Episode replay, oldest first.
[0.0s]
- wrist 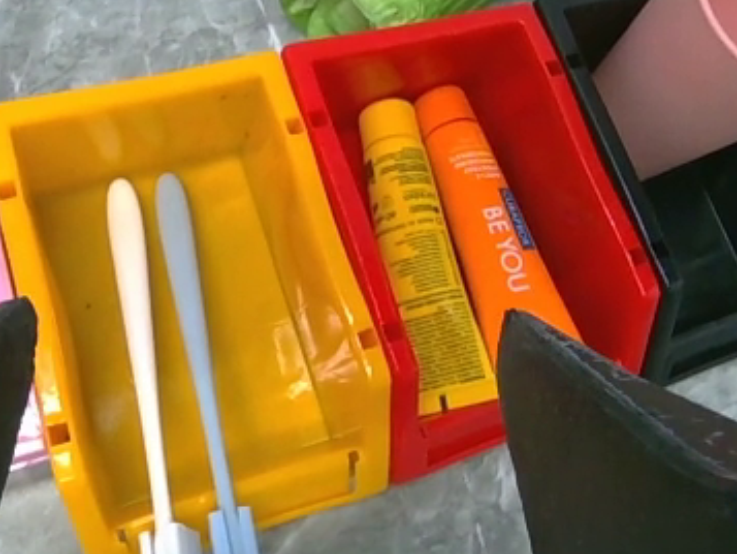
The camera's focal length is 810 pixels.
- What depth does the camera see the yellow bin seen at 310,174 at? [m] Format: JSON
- {"value_m": 0.314}
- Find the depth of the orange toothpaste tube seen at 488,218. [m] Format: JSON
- {"value_m": 0.370}
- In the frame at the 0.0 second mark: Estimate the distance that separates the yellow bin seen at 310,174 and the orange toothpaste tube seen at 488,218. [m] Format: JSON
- {"value_m": 0.096}
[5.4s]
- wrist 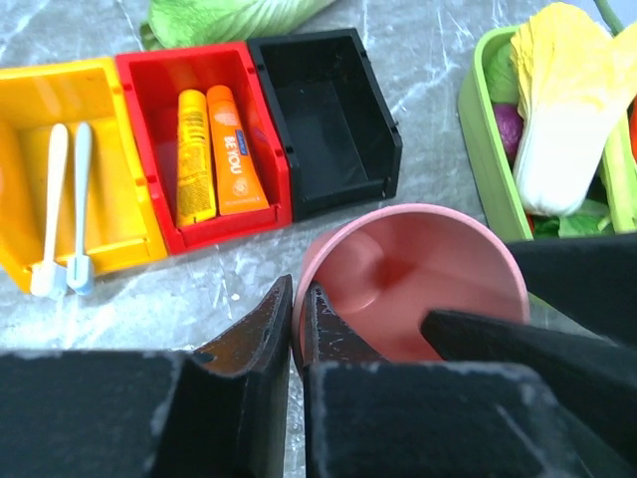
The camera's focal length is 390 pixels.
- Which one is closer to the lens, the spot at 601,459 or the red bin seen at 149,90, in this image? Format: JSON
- {"value": "spot at 601,459"}
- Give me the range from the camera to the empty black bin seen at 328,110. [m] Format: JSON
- {"value_m": 0.467}
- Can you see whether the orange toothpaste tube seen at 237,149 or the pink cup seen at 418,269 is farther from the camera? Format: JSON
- {"value": "orange toothpaste tube"}
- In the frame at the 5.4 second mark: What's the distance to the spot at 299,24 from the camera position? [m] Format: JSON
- {"value_m": 0.464}
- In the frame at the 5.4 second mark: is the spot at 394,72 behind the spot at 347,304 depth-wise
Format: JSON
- {"value": true}
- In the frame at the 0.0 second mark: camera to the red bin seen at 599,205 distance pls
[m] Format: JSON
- {"value_m": 0.346}
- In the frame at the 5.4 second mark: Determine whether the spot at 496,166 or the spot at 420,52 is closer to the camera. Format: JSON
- {"value": "spot at 496,166"}
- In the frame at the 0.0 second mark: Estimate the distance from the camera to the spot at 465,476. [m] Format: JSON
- {"value_m": 0.380}
